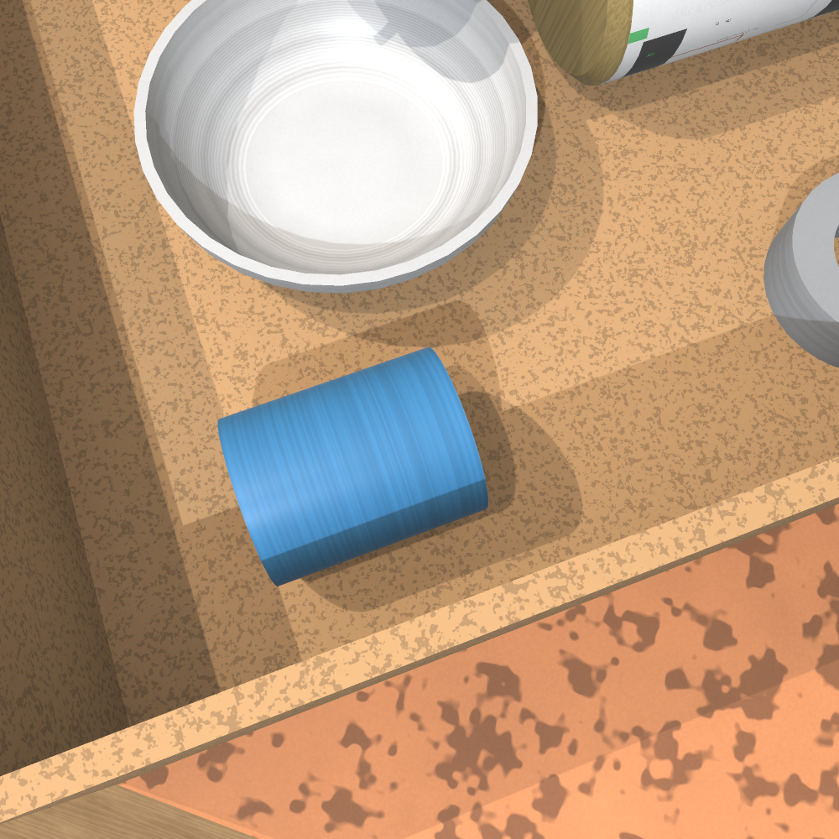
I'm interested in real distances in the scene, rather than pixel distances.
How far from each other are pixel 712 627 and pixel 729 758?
0.031 meters

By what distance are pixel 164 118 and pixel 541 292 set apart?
0.377 ft

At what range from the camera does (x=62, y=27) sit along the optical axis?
0.264 metres

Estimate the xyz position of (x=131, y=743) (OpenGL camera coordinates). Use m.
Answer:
(-0.046, -0.052, -0.133)

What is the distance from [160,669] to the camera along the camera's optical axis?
20.6 cm

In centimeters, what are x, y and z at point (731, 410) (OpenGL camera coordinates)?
(8.5, 0.2, -22.7)

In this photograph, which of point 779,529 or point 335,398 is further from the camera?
point 779,529

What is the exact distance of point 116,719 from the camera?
0.194m

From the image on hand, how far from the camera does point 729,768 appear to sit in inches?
7.97

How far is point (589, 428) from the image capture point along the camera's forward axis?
225 millimetres

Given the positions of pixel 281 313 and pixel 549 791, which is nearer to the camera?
pixel 549 791

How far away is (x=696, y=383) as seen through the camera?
229mm

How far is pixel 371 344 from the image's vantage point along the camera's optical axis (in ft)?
0.762

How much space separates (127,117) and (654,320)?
6.64 inches

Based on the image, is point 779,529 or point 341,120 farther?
point 341,120

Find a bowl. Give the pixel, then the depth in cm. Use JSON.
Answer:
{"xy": [336, 134], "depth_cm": 24.8}

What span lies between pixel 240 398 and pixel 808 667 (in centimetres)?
16.3

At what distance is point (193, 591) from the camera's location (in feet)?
0.694
